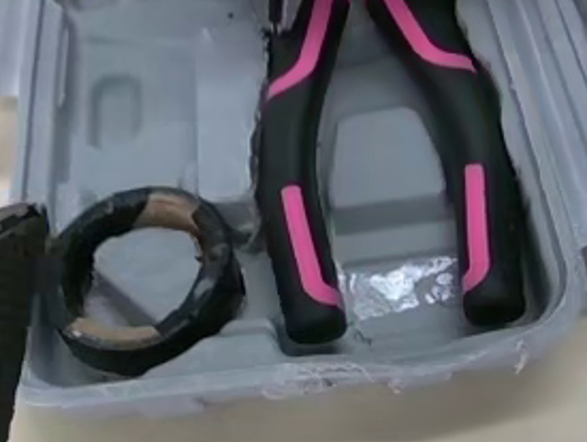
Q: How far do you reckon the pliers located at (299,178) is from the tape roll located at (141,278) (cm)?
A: About 4 centimeters, straight-line.
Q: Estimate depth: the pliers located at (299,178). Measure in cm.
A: Around 18 centimeters.
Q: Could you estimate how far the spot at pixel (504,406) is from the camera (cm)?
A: Looks like 16 centimeters.
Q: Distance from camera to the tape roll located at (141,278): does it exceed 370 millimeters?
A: no
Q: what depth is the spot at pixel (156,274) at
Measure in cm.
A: Estimated at 18 centimeters.
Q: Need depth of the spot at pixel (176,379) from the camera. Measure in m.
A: I'd say 0.16 meters.
